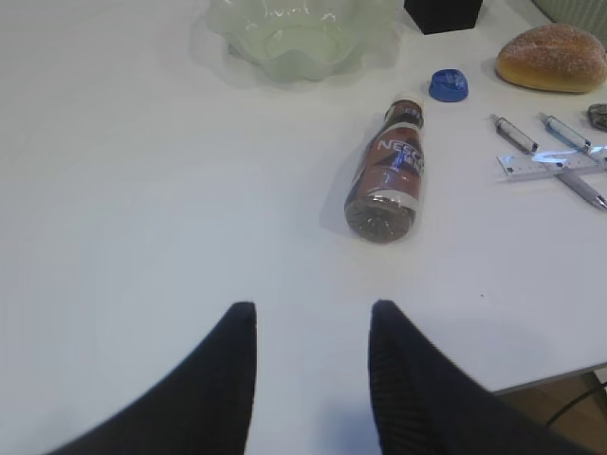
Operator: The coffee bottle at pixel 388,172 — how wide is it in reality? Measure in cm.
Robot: ~5.2 centimeters
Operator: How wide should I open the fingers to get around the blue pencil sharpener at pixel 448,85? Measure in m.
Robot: ~0.040 meters
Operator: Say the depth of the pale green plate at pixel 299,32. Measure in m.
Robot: ~0.594 meters
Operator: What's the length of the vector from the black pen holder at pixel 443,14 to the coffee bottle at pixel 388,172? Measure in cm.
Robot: ~32.1 centimeters
